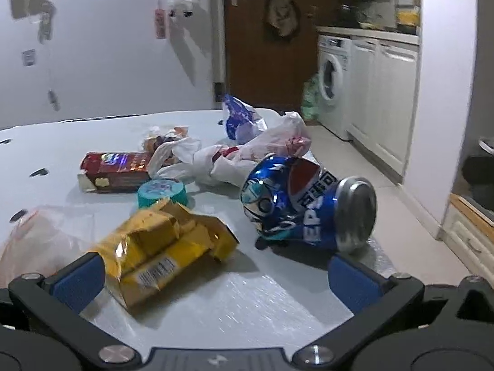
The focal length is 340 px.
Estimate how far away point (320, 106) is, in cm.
301.5
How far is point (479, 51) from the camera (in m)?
1.01
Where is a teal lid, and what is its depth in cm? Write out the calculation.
Location: (153, 190)
Endpoints: (137, 194), (186, 191)
Apparent span = √((186 − 137)² + (194 − 191)²) = 49 px
Physical span ≈ 4.7 cm
Depth = focal length × physical span ÷ apparent span = 340 × 4.7 ÷ 49 = 32.6 cm
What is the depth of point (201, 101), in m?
1.18
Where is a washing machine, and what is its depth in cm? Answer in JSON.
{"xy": [334, 51], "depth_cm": 257.4}
